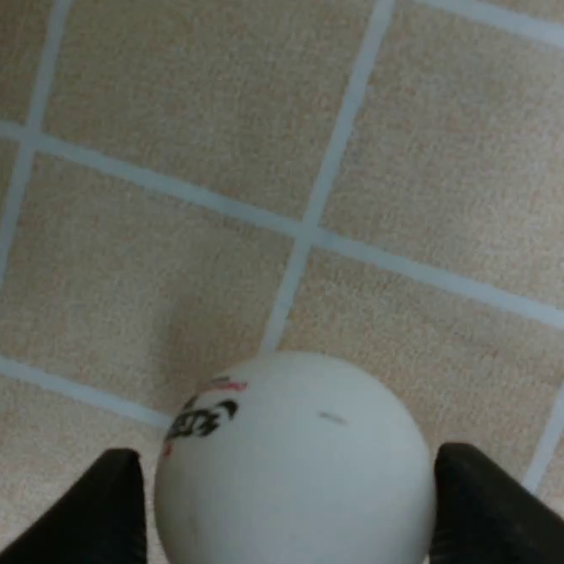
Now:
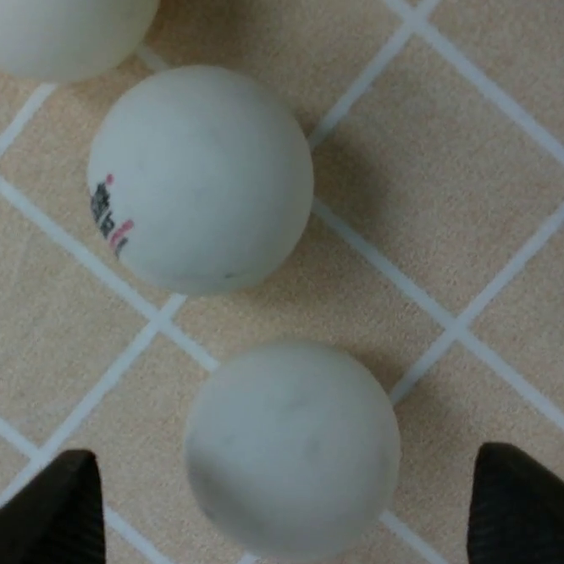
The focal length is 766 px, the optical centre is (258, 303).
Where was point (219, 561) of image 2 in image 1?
out of view
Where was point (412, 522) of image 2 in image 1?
out of view
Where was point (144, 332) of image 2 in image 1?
out of view
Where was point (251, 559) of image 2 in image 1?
out of view
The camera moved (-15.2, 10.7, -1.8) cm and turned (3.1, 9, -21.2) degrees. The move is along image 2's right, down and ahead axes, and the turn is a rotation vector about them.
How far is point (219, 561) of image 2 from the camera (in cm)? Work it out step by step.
Same point in image 1: out of view, so can't triangulate
Estimated depth ≈ 16.5 cm
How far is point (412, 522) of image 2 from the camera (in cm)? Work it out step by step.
Same point in image 1: out of view, so can't triangulate
Estimated depth ≈ 16.3 cm
